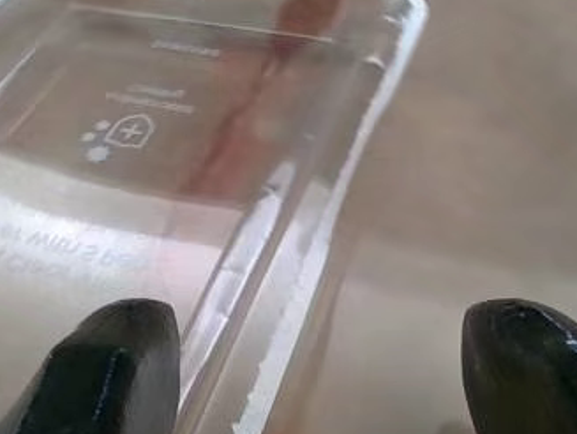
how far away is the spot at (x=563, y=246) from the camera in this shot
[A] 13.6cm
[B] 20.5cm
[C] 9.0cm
[A]
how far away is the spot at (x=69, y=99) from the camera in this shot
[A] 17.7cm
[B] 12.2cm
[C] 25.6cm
[A]
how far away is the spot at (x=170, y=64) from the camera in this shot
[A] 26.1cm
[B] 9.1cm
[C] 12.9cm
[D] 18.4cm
[D]
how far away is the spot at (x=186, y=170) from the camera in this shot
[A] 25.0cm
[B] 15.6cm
[B]
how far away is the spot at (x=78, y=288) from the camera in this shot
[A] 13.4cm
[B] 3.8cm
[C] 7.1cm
[A]
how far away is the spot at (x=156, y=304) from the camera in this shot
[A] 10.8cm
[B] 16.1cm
[A]
